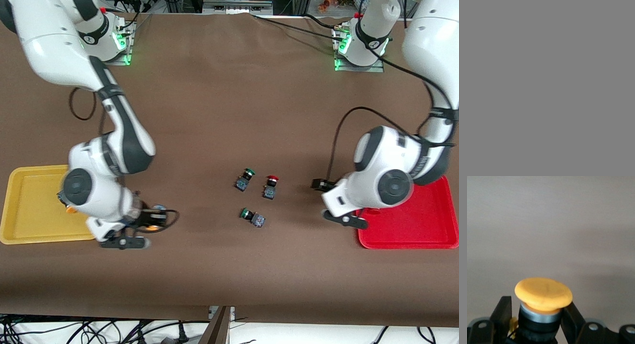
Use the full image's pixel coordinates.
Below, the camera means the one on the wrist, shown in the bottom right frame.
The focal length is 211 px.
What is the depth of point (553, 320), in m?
0.128
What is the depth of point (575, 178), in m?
0.263
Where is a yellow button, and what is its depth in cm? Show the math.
Location: (543, 304)
Edges: (515, 295), (572, 295)
Size in the image = 572 − 515 = 57 px
True size ≈ 3.6 cm
Distance = focal length × true size ÷ size in the image = 211 × 3.6 ÷ 57 = 13.3 cm
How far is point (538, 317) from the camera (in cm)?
12.5
